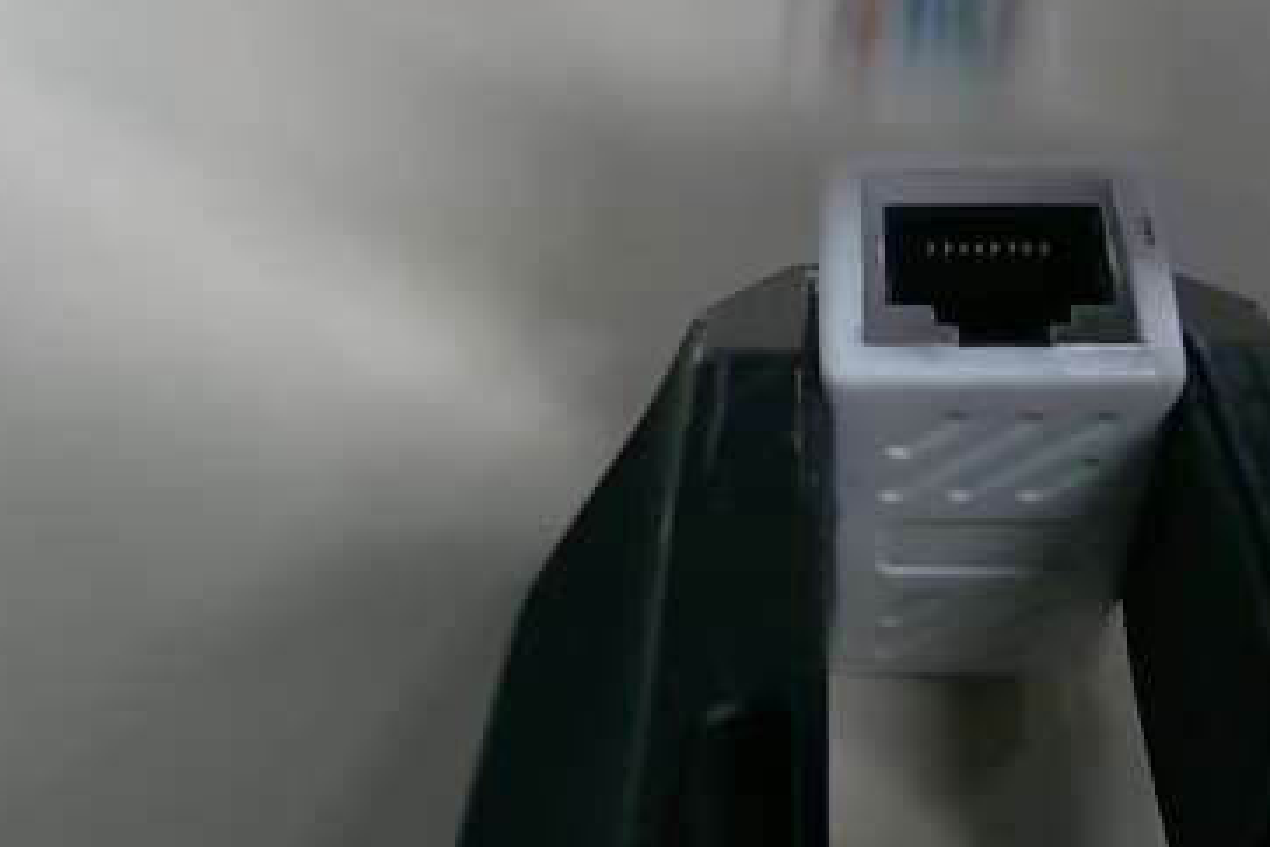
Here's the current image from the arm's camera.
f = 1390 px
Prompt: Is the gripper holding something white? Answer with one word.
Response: Yes

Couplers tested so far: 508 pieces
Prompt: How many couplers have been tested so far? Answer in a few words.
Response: 508 pieces

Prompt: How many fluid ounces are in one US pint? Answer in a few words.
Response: 16 US fluid ounces

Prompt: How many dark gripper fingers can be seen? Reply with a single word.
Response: Two

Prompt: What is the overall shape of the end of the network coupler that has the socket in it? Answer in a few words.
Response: Roughly rectangular, with rounded corners

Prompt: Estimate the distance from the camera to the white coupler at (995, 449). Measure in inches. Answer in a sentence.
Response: From the lens, the white coupler at (995, 449) is about 3 inches away.

